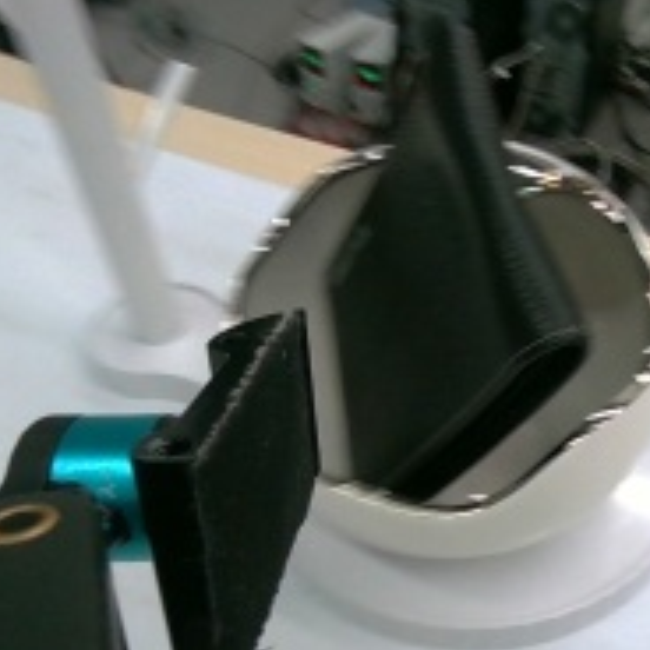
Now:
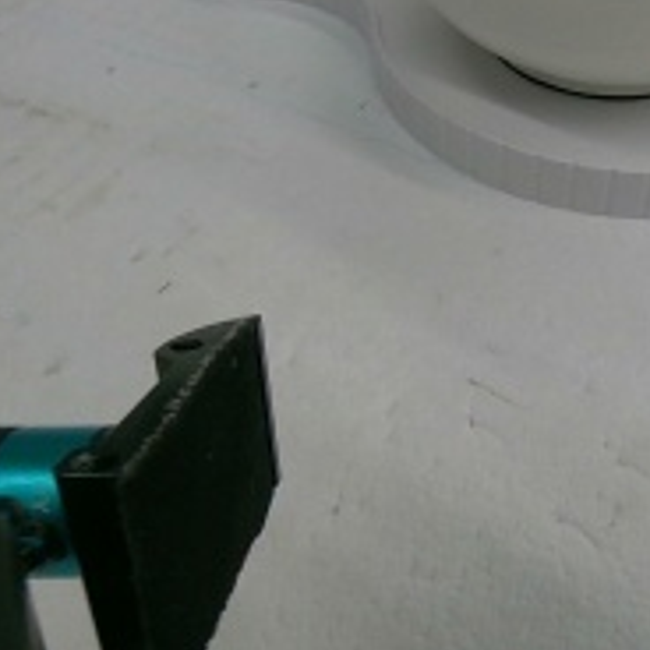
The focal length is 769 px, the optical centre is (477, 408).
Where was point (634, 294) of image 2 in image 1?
out of view
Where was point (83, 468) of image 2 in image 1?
on the gripper
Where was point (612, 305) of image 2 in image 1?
out of view
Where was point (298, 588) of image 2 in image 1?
out of view
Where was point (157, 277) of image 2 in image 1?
out of view
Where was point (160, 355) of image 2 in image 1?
on the gripper
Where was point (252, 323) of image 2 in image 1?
on the gripper
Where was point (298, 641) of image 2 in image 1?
out of view
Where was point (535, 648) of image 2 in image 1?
out of view
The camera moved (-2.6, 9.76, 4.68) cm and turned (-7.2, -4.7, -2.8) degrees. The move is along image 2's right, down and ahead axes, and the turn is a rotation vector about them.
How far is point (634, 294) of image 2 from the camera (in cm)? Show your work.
Same point in image 1: out of view, so can't triangulate
Depth by eye ≈ 19.0 cm
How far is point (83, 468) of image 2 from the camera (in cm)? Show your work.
Same point in image 1: it moves with the camera, so can't triangulate
Depth by eye ≈ 7.2 cm
